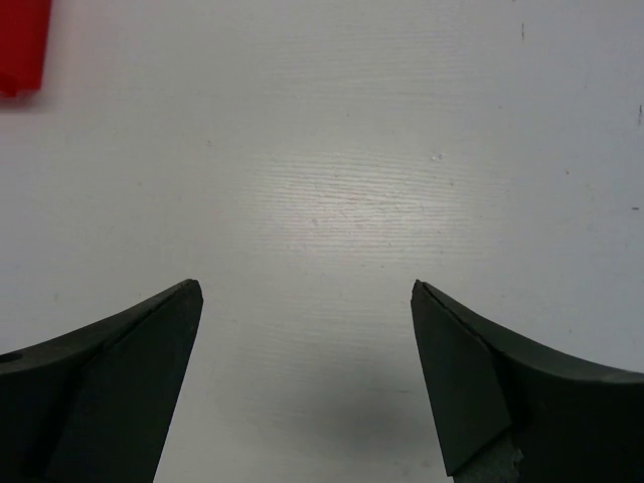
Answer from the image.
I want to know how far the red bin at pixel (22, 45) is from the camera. approximately 13.6 in
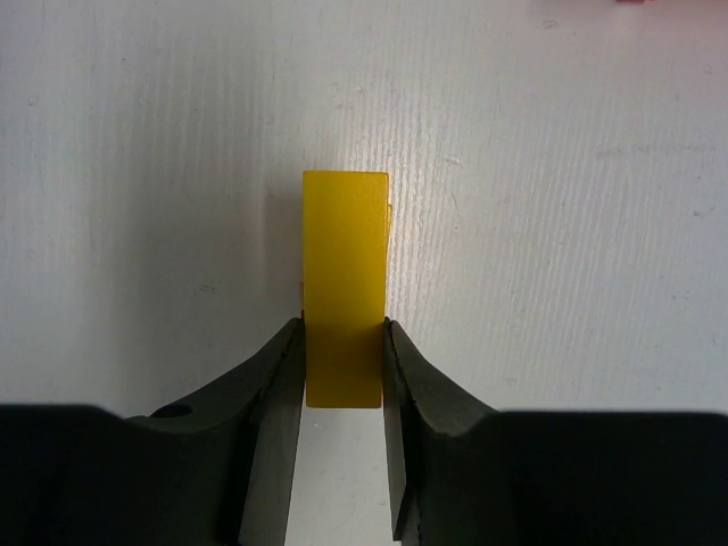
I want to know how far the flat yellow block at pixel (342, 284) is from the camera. approximately 5.3 in
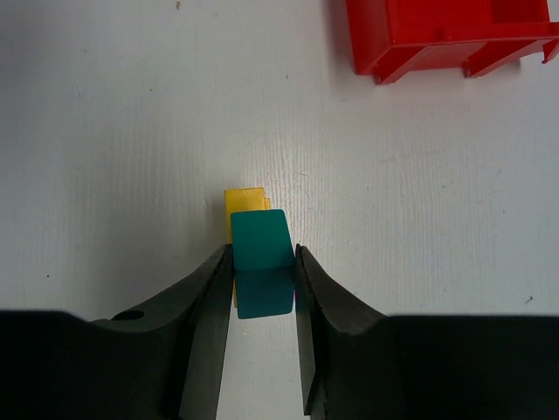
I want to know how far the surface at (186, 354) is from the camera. approximately 2.8 in
